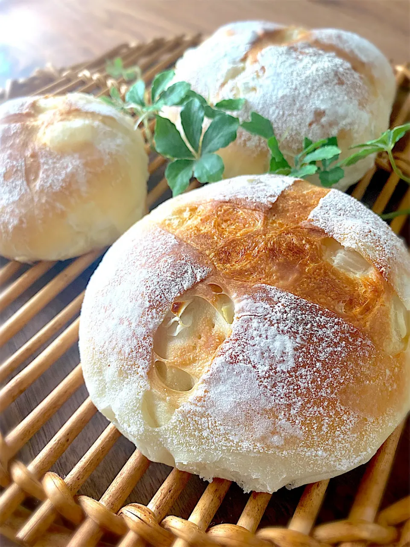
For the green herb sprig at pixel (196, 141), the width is 44 mm.
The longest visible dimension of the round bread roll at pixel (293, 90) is 103 mm.
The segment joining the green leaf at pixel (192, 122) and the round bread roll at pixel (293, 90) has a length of 53 mm.
